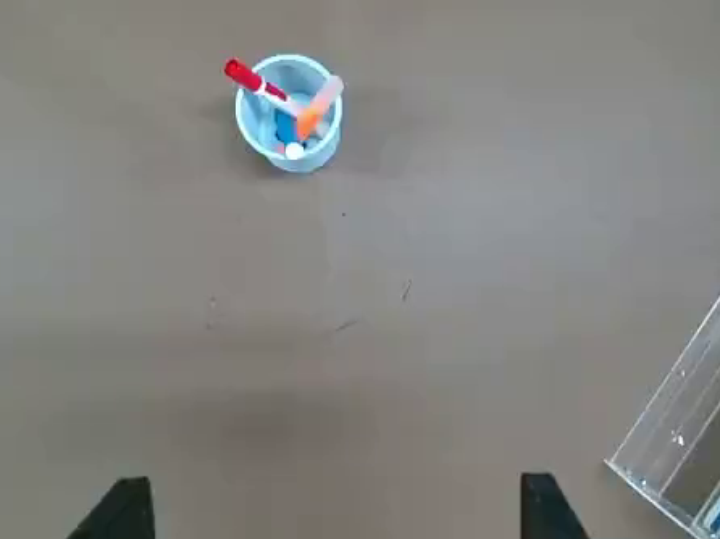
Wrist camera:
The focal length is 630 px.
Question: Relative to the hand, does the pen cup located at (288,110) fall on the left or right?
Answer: Left

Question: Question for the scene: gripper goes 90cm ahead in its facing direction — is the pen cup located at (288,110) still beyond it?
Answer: No

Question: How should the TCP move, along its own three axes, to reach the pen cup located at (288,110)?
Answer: Left by 7.2cm; up by 13.9cm; forward by 41.7cm

